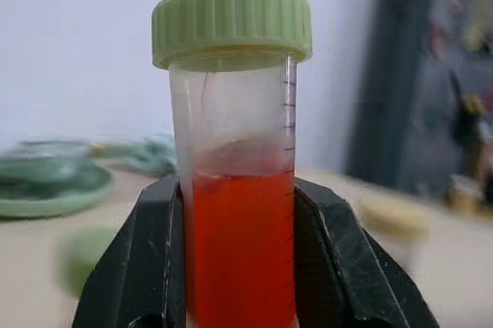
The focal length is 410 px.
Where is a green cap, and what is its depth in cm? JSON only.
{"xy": [208, 17], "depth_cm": 7.4}
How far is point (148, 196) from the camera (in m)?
0.085
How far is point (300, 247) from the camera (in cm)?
8.1
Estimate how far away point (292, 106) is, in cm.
8.1
